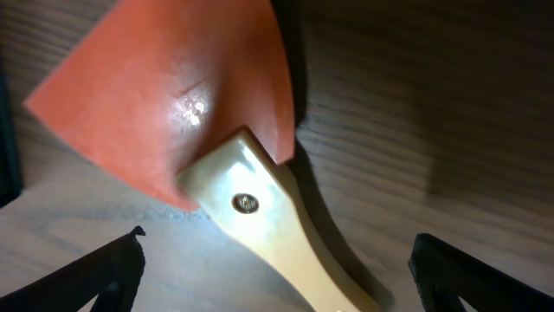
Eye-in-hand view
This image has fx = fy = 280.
| end effector approach distance the wooden handle (metres) | 0.02 |
| Cam view up-or-down from the tool axis for the wooden handle | up |
| left or right from the gripper to the wooden handle | left |
